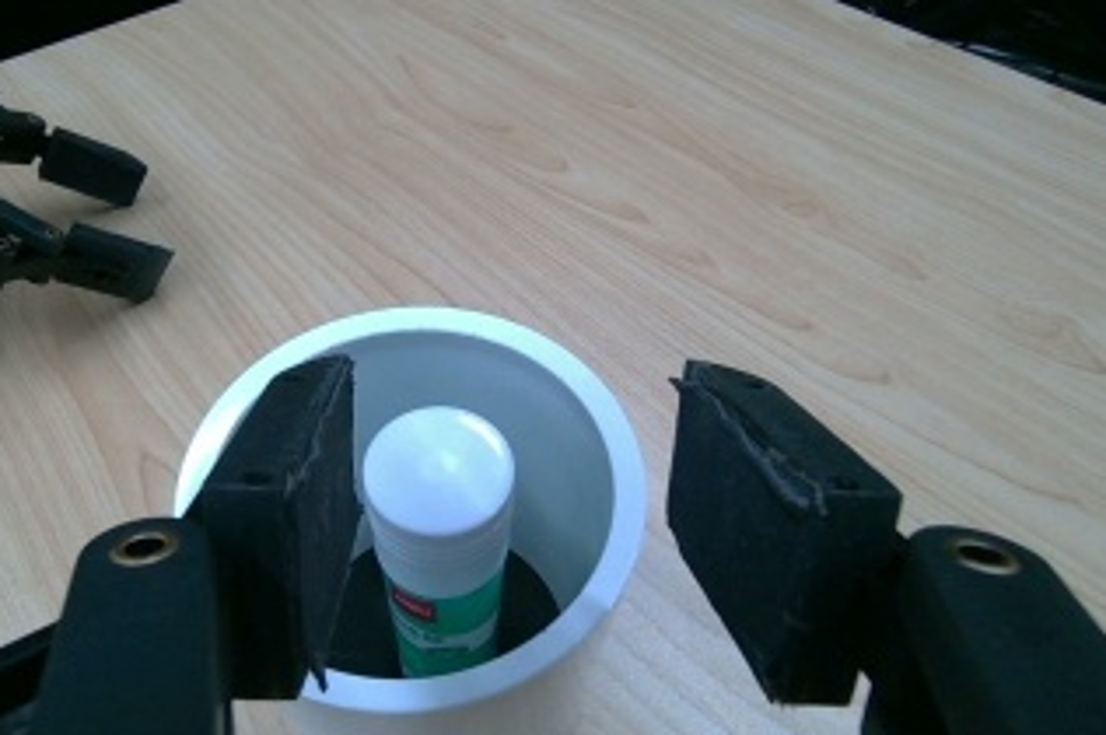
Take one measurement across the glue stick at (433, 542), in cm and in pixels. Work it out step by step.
Real span ≈ 2.3 cm
Edges: (376, 542), (509, 542)
Span in pixels = 509 − 376 = 133 px
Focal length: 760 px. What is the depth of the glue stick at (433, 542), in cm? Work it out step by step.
Distance from the camera = focal length × real span ÷ span in pixels = 760 × 2.3 ÷ 133 = 13.1 cm
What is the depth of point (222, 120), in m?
0.397
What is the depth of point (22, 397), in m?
0.282
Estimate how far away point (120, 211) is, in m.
0.352
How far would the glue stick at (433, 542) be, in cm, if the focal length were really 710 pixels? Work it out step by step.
Distance from the camera = focal length × real span ÷ span in pixels = 710 × 2.3 ÷ 133 = 12.3 cm
